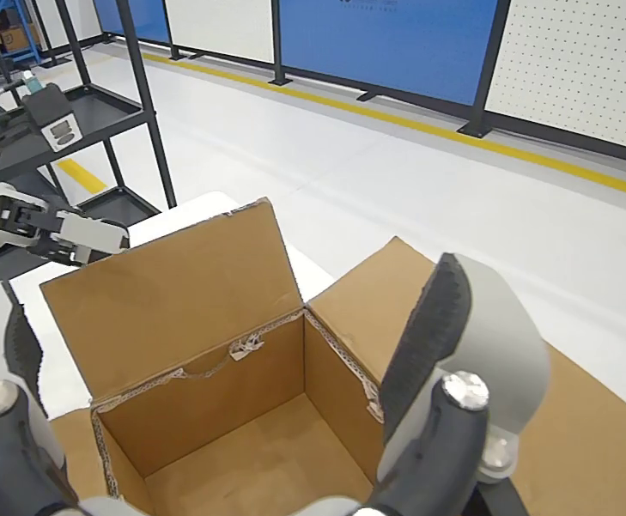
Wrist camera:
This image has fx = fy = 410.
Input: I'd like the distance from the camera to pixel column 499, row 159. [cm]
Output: 213.4 cm
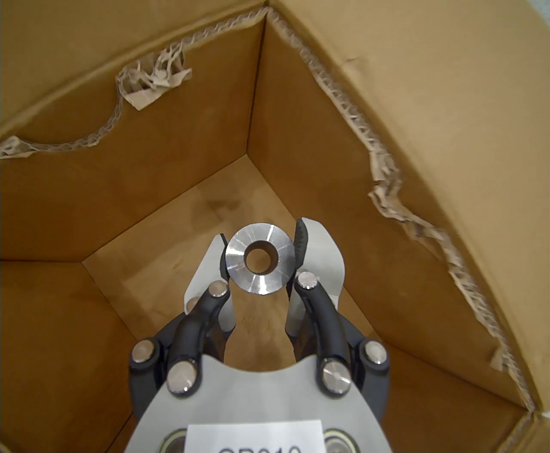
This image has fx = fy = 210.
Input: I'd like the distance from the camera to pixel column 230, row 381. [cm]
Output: 6.4 cm
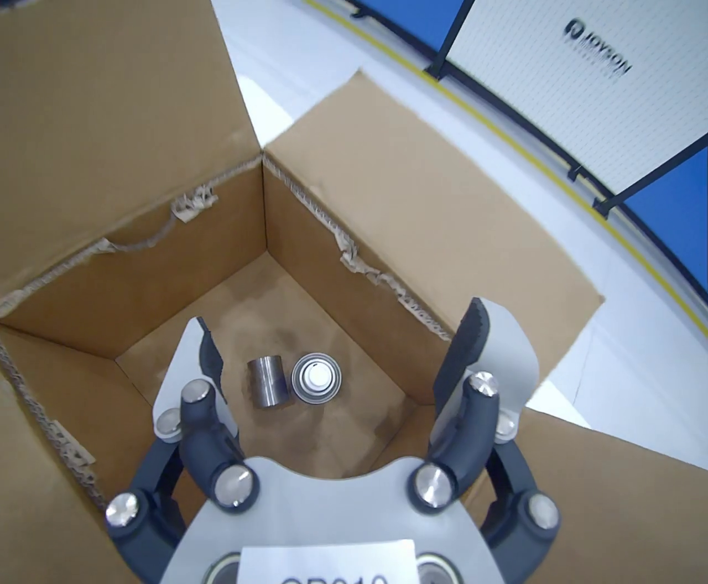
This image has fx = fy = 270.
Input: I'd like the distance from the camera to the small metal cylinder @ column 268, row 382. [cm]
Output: 28.3 cm
